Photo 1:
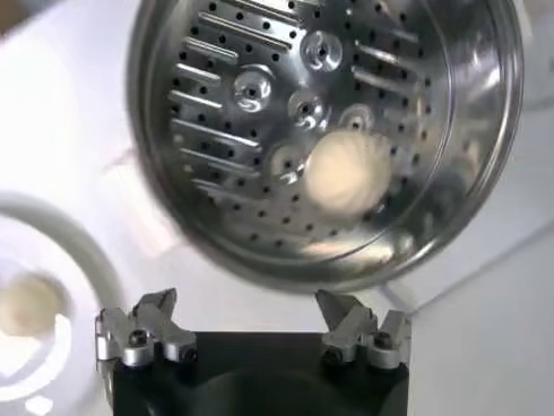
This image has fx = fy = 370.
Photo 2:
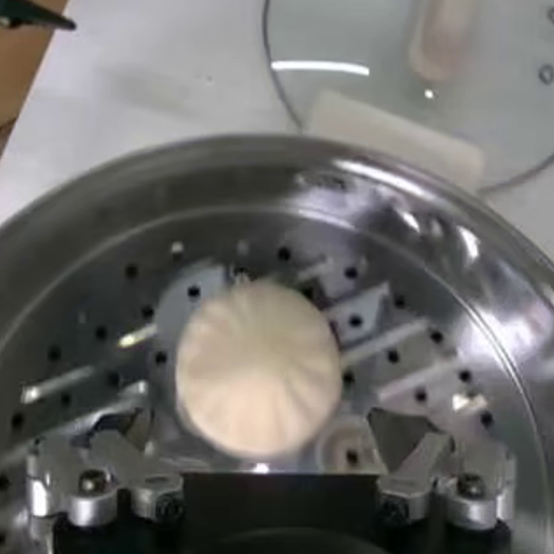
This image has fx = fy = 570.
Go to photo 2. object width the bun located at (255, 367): 7 centimetres
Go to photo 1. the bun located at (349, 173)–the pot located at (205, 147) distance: 13 centimetres
